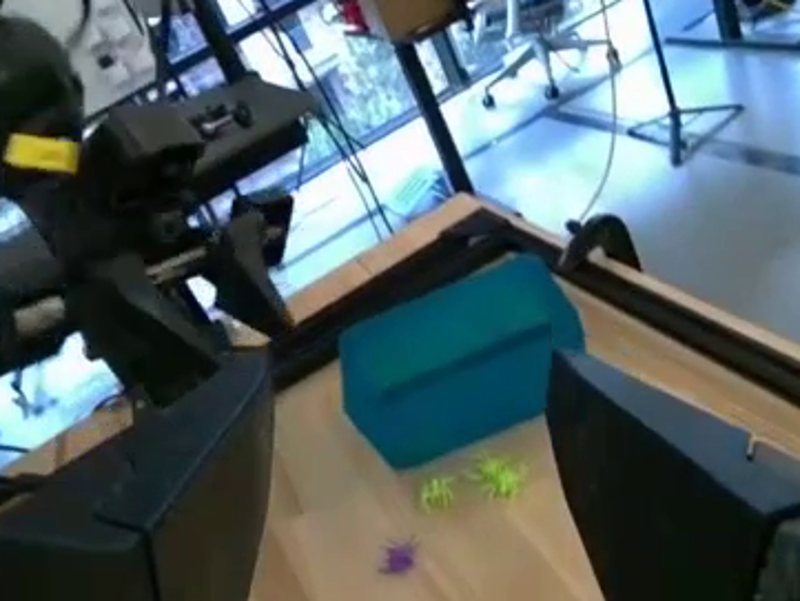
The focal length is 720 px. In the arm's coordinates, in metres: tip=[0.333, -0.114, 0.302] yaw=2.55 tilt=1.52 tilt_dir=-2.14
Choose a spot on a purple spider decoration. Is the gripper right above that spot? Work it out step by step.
Purple spider decoration: at (400, 553)
Where the gripper would land: below the image
Offset right in the image ≈ -0.112 m
Offset up in the image ≈ 0.272 m
Image right, in the arm's axes = (cos(yaw), sin(yaw)) = (cos(2.55), sin(2.55)) = (-0.830, 0.558)
Image up, in the arm's axes = (-sin(yaw), cos(yaw)) = (-0.558, -0.830)
Move = offset right * image right + offset up * image up = -0.112 * (-0.830, 0.558) + 0.272 * (-0.558, -0.830) = (-0.059, -0.288) m
Goal = tip + move = (0.333, -0.114) + (-0.059, -0.288) = (0.274, -0.402) m
Distance to move = sqrt((-0.059)^2 + (-0.288)^2) = 0.294 m
Lined up (within 0.02 m)? 0.294 >= 0.02, so no
